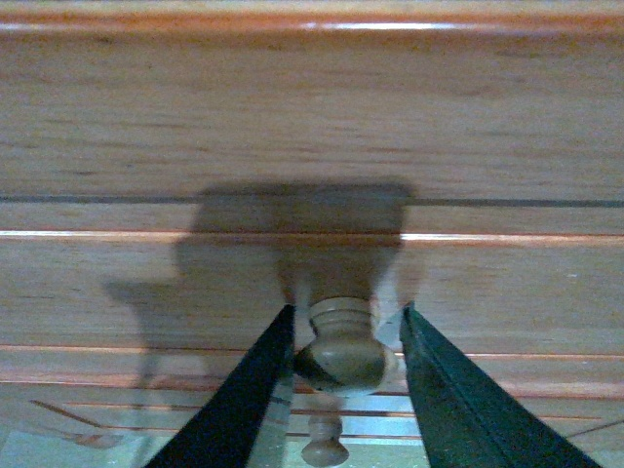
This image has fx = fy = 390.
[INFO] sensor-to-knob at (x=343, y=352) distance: 8.6 cm
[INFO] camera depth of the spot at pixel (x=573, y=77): 4.9 cm
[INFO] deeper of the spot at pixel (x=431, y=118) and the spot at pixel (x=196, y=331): the spot at pixel (x=196, y=331)
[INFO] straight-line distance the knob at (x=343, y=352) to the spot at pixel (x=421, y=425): 2.3 cm
